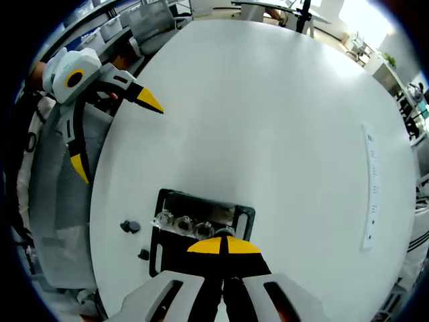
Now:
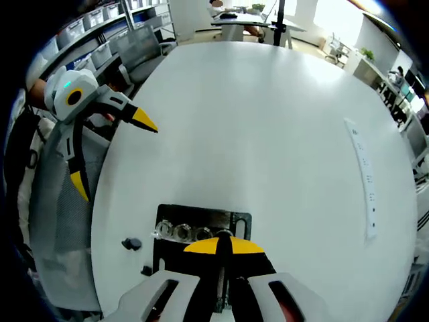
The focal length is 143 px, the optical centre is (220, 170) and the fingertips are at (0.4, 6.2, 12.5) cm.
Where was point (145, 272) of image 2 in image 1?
[142, 256]
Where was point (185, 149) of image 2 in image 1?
[191, 133]
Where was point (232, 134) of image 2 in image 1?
[243, 122]
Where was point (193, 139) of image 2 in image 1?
[201, 124]
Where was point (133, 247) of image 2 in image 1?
[131, 230]
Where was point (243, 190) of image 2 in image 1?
[249, 183]
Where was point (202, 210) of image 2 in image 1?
[204, 202]
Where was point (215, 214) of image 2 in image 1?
[217, 209]
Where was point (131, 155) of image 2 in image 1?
[134, 134]
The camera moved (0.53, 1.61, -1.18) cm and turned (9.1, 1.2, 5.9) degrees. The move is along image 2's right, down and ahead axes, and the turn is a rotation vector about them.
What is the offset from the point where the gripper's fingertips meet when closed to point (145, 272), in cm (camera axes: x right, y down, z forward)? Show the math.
In image 1: (142, 256)
Lens distortion: too large to triangulate
Depth ≈ 15.4 cm
Right of the camera ≈ -11.6 cm
Down from the camera ≈ 15.5 cm
Offset = (right, down, depth) - fingertips = (-11.6, 15.5, 15.4) - (0.4, 6.2, 12.5) = (-12.0, 9.3, 2.9) cm
Between the fingers? no
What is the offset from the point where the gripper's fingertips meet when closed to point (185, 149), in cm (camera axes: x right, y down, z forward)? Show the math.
In image 1: (191, 133)
Lens distortion: too large to triangulate
Depth ≈ 23.7 cm
Right of the camera ≈ -6.1 cm
Down from the camera ≈ -3.7 cm
Offset = (right, down, depth) - fingertips = (-6.1, -3.7, 23.7) - (0.4, 6.2, 12.5) = (-6.5, -9.9, 11.2) cm
Between the fingers? no
